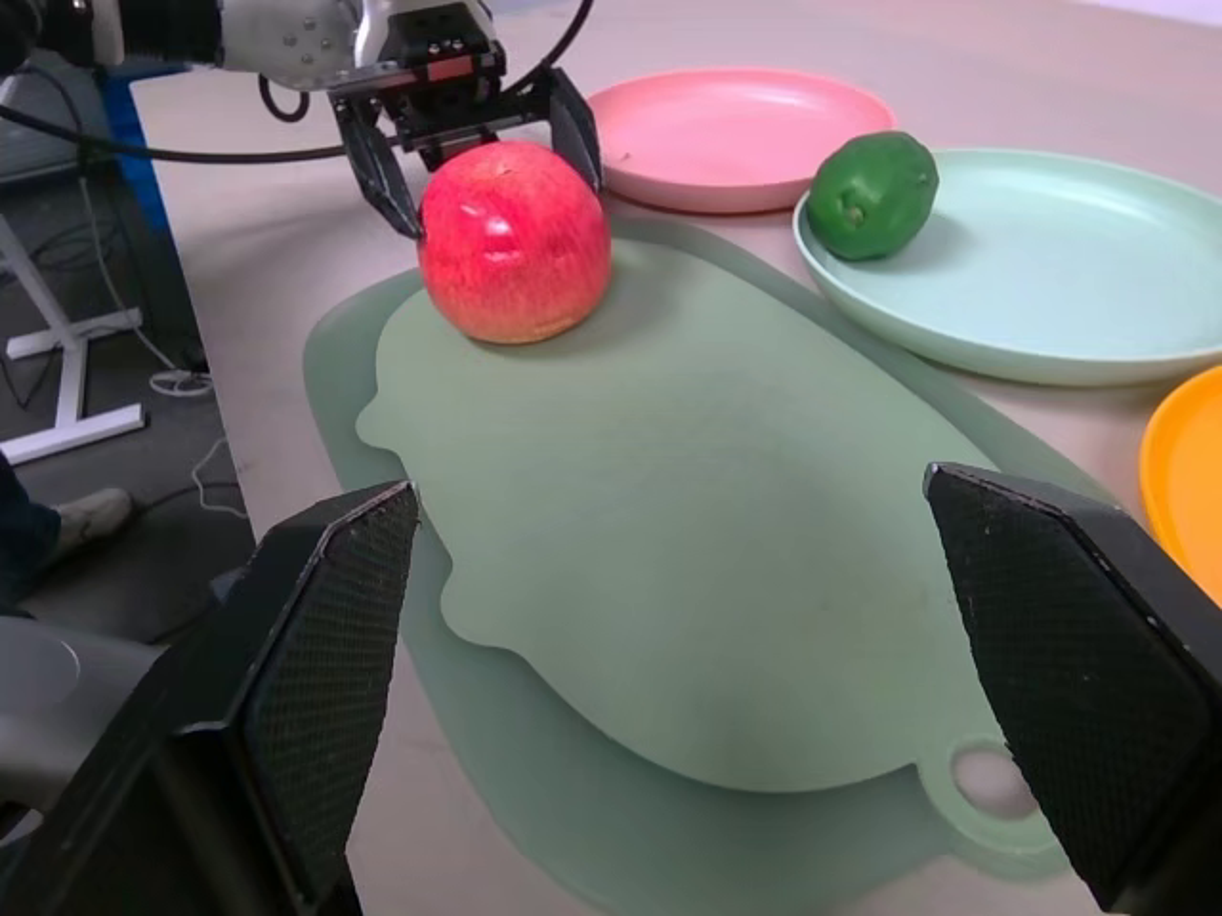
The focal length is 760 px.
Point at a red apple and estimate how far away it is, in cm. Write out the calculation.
Location: (516, 249)
Opposite edges: (514, 142), (514, 342)
Apparent size = 342 - 142 = 200 px
True size ≈ 7.7 cm
Depth = focal length · true size / apparent size = 760 · 7.7 / 200 = 29.3 cm
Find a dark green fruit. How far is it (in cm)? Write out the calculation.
Location: (875, 186)
Opposite edges: (823, 245), (923, 145)
Apparent size = √((923 - 823)² + (245 - 145)²) = 141 px
True size ≈ 5.9 cm
Depth = focal length · true size / apparent size = 760 · 5.9 / 141 = 31.8 cm
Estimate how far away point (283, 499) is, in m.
0.260
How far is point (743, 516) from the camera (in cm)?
23.9
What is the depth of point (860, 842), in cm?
16.4
